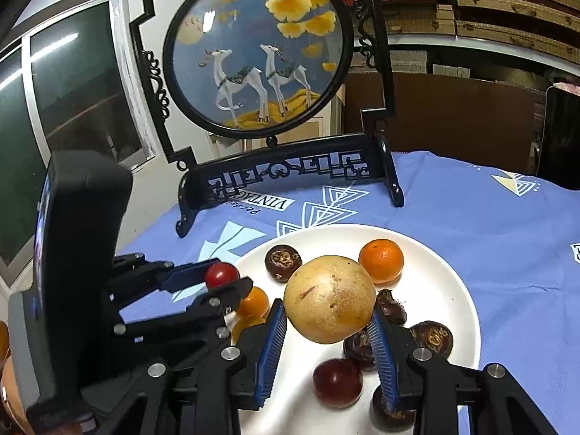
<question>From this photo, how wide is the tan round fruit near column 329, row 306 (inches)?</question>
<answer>1.6 in</answer>
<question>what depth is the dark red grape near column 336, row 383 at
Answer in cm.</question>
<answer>15.4 cm</answer>
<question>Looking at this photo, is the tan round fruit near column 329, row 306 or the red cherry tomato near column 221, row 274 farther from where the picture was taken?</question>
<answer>the red cherry tomato</answer>
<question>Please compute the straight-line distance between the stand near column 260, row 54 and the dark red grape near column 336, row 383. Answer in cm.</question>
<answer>40.9 cm</answer>
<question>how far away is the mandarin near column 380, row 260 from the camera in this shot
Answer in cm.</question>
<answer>23.6 cm</answer>
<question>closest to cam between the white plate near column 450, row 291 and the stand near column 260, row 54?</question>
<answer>the white plate</answer>
